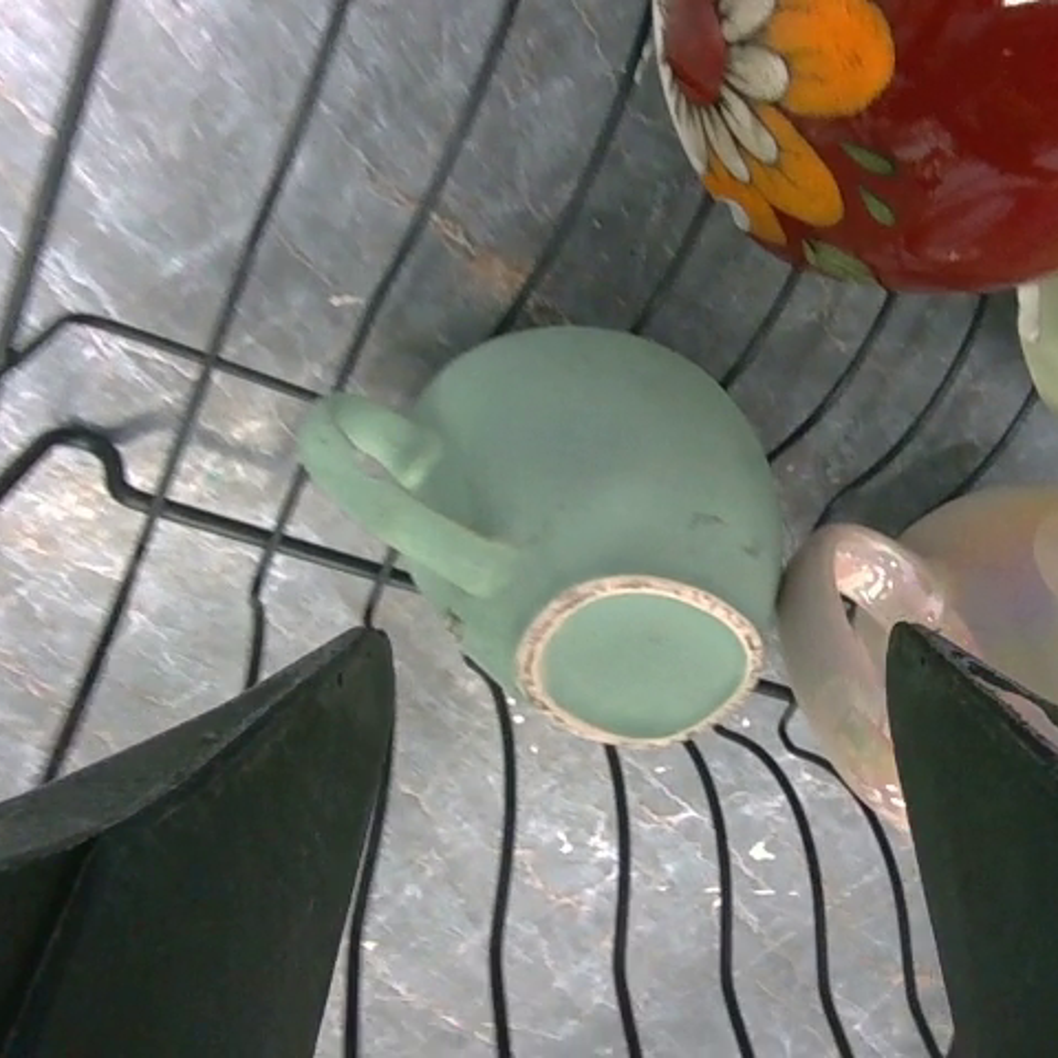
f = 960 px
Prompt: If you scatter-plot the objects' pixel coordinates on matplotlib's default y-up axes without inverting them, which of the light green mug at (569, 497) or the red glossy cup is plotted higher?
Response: the light green mug

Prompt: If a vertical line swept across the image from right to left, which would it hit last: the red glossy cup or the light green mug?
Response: the light green mug

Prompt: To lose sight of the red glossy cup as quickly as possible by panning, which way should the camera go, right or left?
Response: left

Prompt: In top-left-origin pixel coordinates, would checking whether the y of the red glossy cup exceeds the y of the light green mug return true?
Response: no

